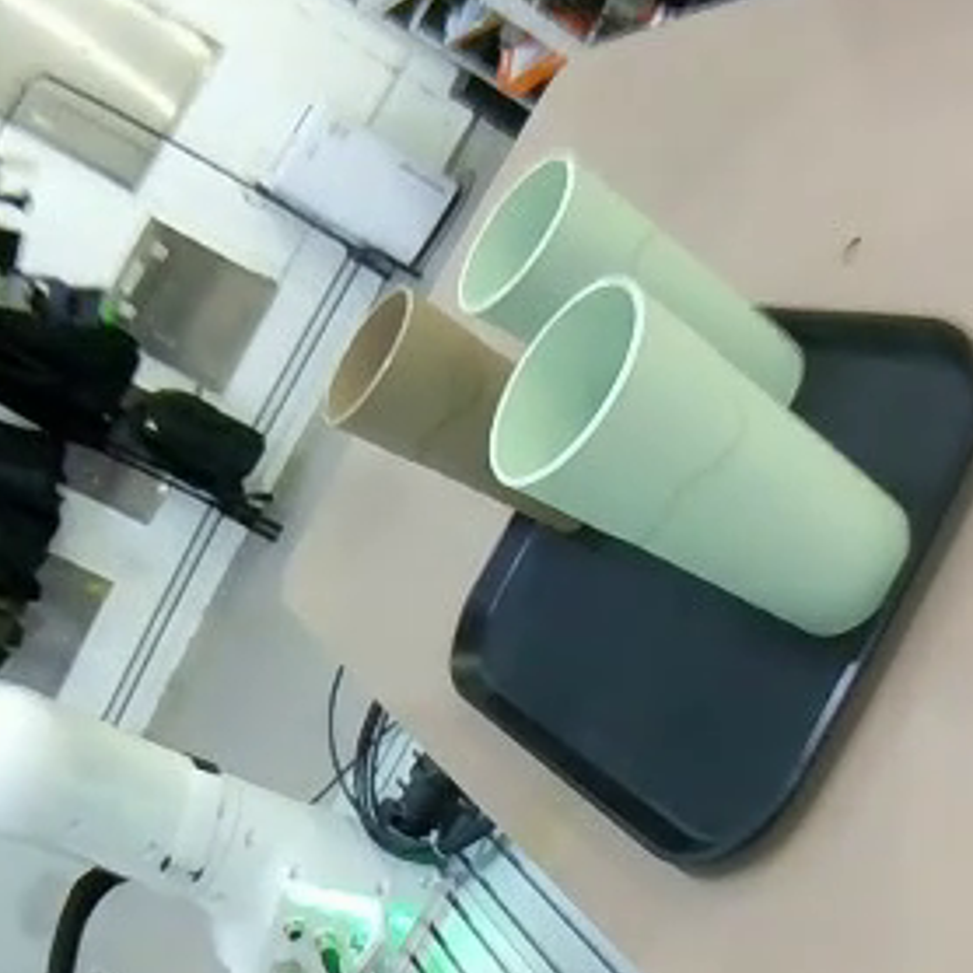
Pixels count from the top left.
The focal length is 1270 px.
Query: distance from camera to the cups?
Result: About 437 mm
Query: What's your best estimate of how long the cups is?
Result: About 174 mm
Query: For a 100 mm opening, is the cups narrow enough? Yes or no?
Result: Yes
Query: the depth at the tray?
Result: About 556 mm
